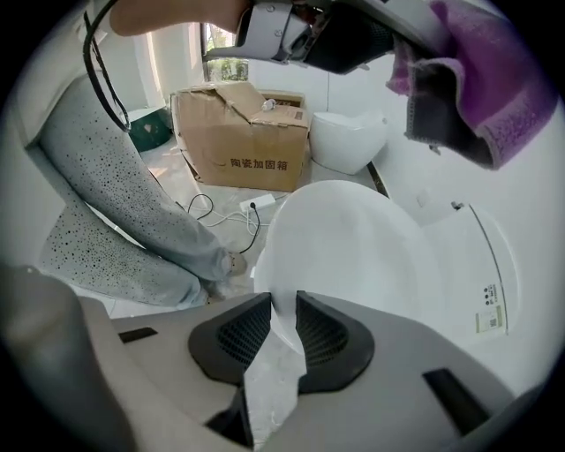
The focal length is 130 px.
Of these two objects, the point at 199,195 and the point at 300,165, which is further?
the point at 199,195

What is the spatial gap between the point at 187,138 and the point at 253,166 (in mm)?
427

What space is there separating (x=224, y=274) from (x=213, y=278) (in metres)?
0.053

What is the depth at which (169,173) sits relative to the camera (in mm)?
924

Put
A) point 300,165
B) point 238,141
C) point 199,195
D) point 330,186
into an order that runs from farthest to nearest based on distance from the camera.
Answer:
point 199,195, point 300,165, point 238,141, point 330,186

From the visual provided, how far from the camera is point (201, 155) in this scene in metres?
0.674

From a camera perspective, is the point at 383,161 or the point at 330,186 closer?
the point at 330,186

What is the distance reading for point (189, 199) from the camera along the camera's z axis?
2.623ft

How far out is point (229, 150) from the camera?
65.7 cm

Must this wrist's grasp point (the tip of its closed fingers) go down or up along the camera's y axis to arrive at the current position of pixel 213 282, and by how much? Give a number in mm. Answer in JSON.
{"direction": "down", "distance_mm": 211}

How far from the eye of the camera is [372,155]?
933 mm

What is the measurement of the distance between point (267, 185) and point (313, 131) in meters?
0.633

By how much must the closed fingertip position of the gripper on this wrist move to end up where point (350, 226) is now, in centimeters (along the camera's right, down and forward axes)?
(8.9, -5.4, 4.9)

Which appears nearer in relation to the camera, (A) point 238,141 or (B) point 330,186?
(B) point 330,186

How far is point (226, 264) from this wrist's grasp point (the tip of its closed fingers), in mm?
500

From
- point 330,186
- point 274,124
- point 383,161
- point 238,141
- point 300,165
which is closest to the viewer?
point 330,186

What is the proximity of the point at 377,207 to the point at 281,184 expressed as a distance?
75.9cm

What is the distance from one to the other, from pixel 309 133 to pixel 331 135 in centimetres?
25.0

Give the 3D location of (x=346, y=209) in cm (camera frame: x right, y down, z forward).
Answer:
(7.6, -2.2, 15.1)

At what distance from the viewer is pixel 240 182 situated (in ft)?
2.753

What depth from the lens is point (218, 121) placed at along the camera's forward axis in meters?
0.522

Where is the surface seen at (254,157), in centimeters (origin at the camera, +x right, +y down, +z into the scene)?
(-16.4, -39.6, 69.3)

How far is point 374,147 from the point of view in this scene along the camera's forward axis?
855mm

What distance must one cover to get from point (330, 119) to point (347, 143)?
0.228 metres

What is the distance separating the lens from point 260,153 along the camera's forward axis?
0.671 m

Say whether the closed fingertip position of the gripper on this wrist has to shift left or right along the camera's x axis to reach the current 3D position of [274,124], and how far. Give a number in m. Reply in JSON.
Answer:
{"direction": "left", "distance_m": 0.035}

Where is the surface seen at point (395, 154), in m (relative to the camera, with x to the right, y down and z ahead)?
(0.940, -0.622, 0.843)
